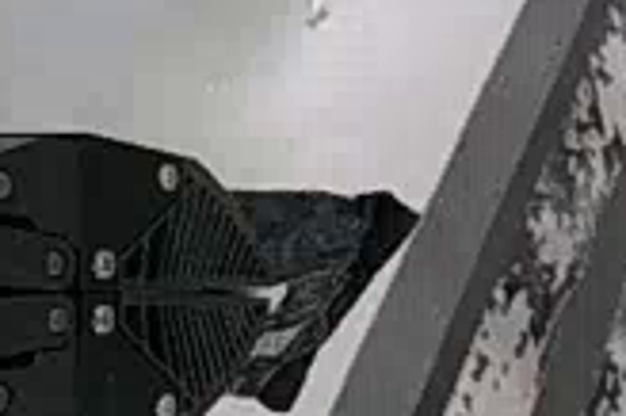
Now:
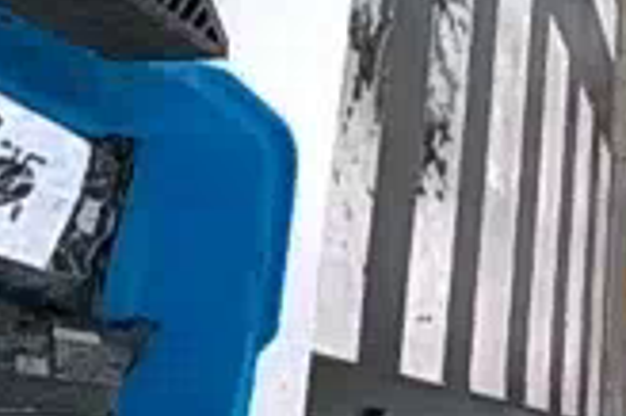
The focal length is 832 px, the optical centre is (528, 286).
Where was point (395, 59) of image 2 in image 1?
[570, 319]
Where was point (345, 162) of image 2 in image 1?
out of view
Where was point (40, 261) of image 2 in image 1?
out of view
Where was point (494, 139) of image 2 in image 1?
out of view
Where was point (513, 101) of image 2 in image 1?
out of view
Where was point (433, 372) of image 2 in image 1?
out of view
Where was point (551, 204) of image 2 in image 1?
out of view
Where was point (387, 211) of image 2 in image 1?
out of view
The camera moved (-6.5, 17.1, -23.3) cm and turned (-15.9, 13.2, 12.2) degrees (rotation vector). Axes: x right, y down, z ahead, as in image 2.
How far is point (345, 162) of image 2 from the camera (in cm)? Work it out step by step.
Match in image 1: out of view, so can't triangulate
Estimated depth ≈ 230.0 cm
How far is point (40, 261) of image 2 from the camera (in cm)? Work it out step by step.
Match in image 1: out of view, so can't triangulate
Estimated depth ≈ 33.7 cm
